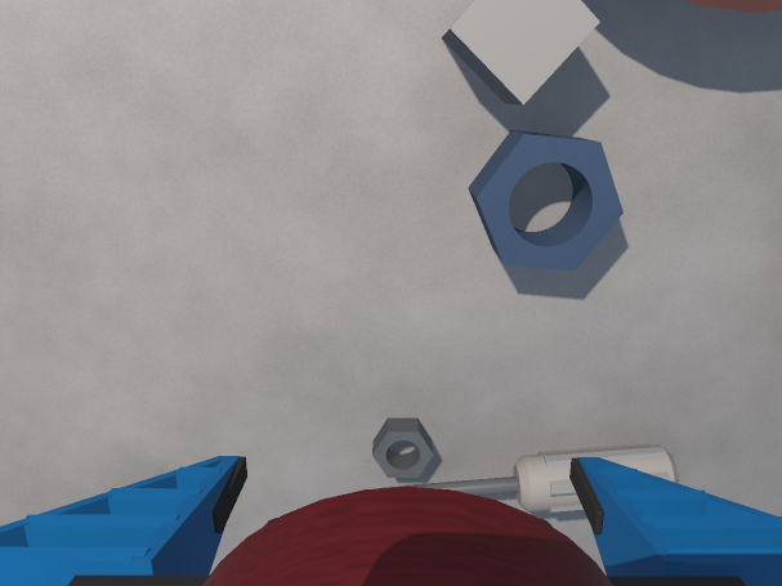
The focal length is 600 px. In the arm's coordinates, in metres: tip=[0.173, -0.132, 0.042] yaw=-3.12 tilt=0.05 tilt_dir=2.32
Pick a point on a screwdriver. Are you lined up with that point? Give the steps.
Screwdriver: at (552, 481)
Spot straight below the gripper: (401, 331)
Error right in the image ≈ 0.053 m
Error up in the image ≈ -0.050 m
Image right, in the arm's axes = (cos(yaw), sin(yaw)) = (cos(-3.12), sin(-3.12)) = (-1.000, -0.022)
Image up, in the arm's axes = (-sin(yaw), cos(yaw)) = (0.022, -1.000)
Move = error right * image right + error up * image up = 0.053 * (-1.000, -0.022) + (-0.050) * (0.022, -1.000) = (-0.054, 0.049) m
Goal = tip + move = (0.173, -0.132) + (-0.054, 0.049) = (0.119, -0.083) m
Length of the move = sqrt((-0.054)^2 + 0.049^2) = 0.073 m
Lined up (within 0.02 m)? 0.073 >= 0.02, so no
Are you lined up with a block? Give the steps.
Block: at (518, 41)
Spot straight below the gripper: (401, 331)
Error right in the image ≈ 0.030 m
Error up in the image ≈ 0.091 m
Image right, in the arm's axes = (cos(yaw), sin(yaw)) = (cos(-3.12), sin(-3.12)) = (-1.000, -0.022)
Image up, in the arm's axes = (-sin(yaw), cos(yaw)) = (0.022, -1.000)
Move = error right * image right + error up * image up = 0.030 * (-1.000, -0.022) + 0.091 * (0.022, -1.000) = (-0.028, -0.092) m
Goal = tip + move = (0.173, -0.132) + (-0.028, -0.092) = (0.145, -0.224) m
Length of the move = sqrt((-0.028)^2 + (-0.092)^2) = 0.096 m
Lined up (within 0.02 m)? 0.096 >= 0.02, so no
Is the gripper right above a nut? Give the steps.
Nut: at (402, 460)
Spot straight below the gripper: (401, 331)
Error right in the image ≈ 0.000 m
Error up in the image ≈ -0.050 m
Image right, in the arm's axes = (cos(yaw), sin(yaw)) = (cos(-3.12), sin(-3.12)) = (-1.000, -0.022)
Image up, in the arm's axes = (-sin(yaw), cos(yaw)) = (0.022, -1.000)
Move = error right * image right + error up * image up = 0.000 * (-1.000, -0.022) + (-0.050) * (0.022, -1.000) = (-0.001, 0.050) m
Goal = tip + move = (0.173, -0.132) + (-0.001, 0.050) = (0.172, -0.082) m
Length of the move = sqrt((-0.001)^2 + 0.050^2) = 0.050 m
Lined up (within 0.02 m)? 0.050 >= 0.02, so no
